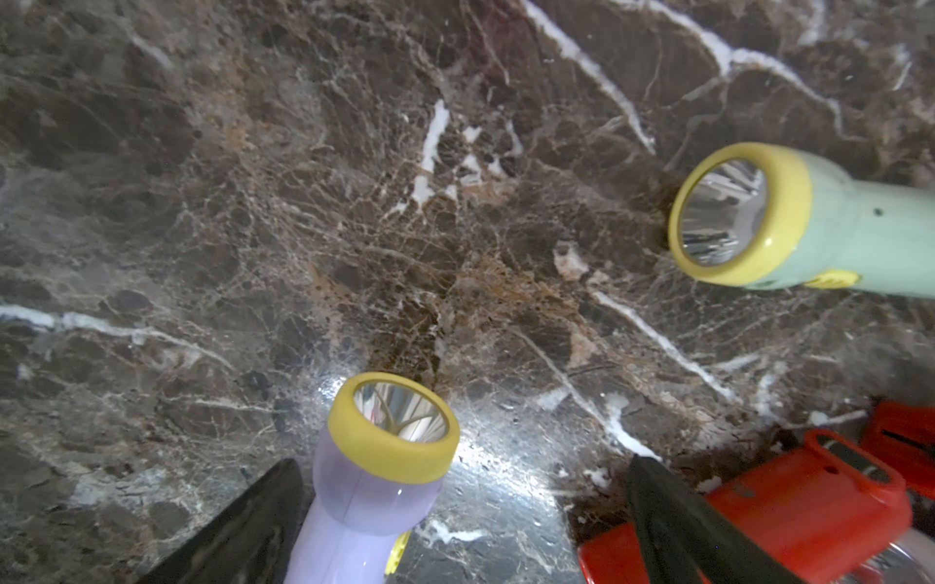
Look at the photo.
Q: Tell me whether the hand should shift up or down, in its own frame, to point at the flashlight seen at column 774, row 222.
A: up
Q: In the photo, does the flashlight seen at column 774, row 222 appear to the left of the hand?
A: no
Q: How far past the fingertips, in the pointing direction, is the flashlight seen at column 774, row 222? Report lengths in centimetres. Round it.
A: 4
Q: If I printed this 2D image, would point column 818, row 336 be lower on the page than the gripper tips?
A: no
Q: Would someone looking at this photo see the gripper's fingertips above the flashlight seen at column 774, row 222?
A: no
